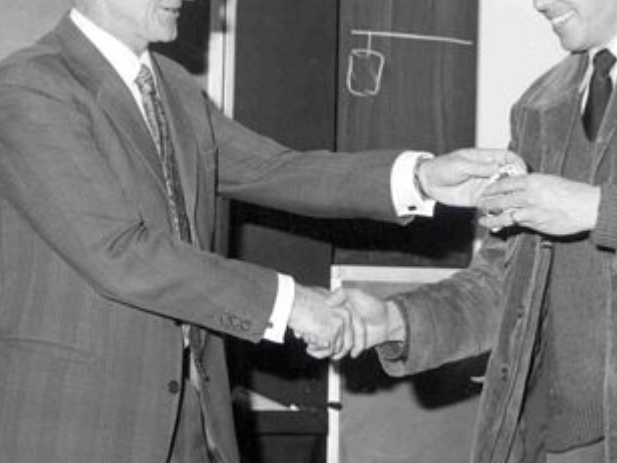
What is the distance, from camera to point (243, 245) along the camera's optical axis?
12.7 feet

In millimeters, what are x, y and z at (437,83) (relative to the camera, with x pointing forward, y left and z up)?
(3992, -316, 363)

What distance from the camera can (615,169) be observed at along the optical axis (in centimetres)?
286

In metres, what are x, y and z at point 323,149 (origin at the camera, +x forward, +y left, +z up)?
(3.86, -0.04, 0.19)

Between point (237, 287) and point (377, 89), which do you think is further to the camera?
point (377, 89)

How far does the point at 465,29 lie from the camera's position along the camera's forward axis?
13.2 feet

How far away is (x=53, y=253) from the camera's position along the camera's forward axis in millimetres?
2850

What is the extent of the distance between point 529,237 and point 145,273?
73 centimetres

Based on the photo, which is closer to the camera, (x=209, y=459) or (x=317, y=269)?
(x=209, y=459)

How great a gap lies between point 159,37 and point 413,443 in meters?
1.36

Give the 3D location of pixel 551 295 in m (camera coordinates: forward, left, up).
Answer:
(3.00, -0.45, -0.12)

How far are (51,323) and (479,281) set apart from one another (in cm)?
89

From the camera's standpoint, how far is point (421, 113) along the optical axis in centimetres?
396

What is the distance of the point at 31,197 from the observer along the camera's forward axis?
9.28 ft

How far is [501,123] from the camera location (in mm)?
4044

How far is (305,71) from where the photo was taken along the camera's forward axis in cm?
384

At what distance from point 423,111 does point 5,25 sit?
40.0 inches

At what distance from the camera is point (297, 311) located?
3.02m

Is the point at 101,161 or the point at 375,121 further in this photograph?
the point at 375,121

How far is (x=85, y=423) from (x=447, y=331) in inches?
30.4

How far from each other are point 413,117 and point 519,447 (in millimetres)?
1201
